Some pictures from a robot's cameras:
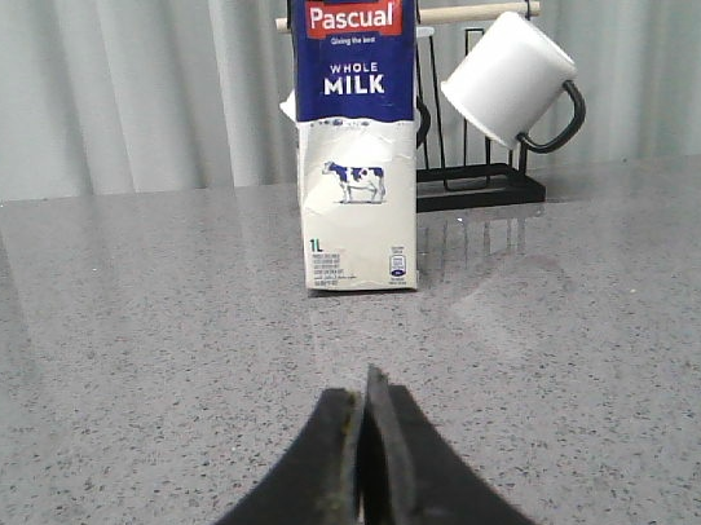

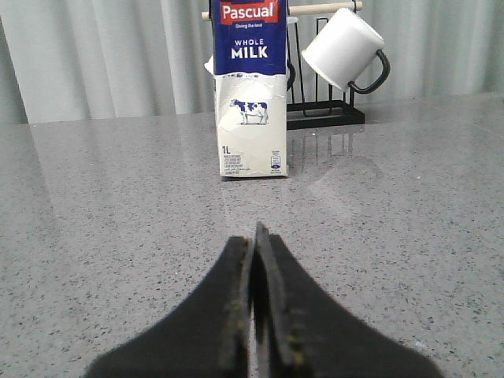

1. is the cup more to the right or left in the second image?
right
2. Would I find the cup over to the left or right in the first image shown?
right
